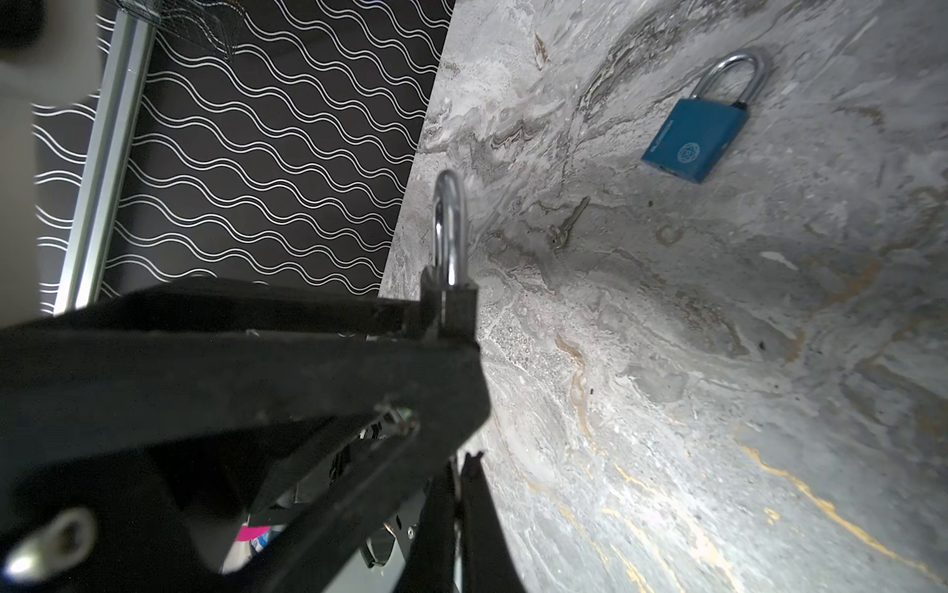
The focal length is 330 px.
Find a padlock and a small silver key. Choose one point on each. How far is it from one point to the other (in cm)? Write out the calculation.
Padlock: at (702, 124), depth ~ 17.3 cm
Small silver key: at (558, 231), depth ~ 25.9 cm
Offset in the image plane ~ 6.3 cm
Depth offset = 25.9 - 17.3 = 8.6 cm
Distance = sqrt(offset in the image plane**2 + depth offset**2) = sqrt(6.3**2 + 8.6**2) = 10.7 cm
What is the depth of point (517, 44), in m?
0.370
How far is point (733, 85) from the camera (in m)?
0.177
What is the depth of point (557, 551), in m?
0.208
